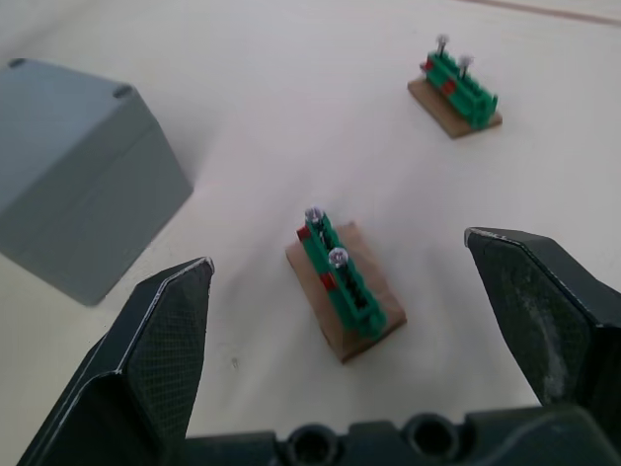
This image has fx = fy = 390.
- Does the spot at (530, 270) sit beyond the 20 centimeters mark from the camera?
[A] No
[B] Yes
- A
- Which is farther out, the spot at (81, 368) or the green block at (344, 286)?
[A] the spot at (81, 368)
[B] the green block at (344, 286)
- B
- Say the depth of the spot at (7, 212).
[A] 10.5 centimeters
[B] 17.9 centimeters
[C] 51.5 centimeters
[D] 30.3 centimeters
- A
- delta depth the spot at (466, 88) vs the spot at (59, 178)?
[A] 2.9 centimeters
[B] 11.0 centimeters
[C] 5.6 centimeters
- C
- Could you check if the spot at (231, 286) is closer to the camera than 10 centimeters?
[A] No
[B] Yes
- A
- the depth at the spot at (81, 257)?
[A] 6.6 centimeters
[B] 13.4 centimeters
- B
